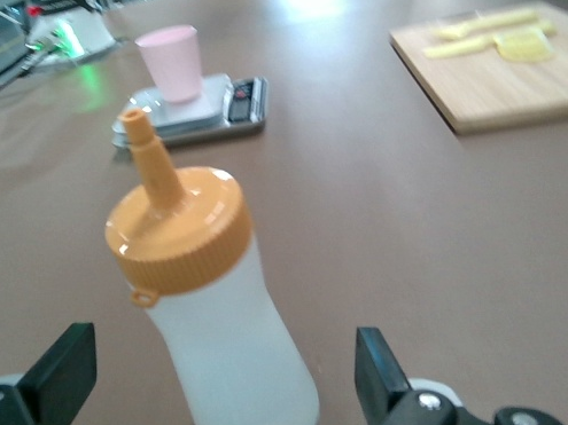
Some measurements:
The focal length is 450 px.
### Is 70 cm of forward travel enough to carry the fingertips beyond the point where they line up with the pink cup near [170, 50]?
yes

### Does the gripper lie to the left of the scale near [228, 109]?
no

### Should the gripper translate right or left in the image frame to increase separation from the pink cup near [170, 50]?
right

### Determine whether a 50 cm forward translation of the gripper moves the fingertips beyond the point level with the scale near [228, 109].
yes

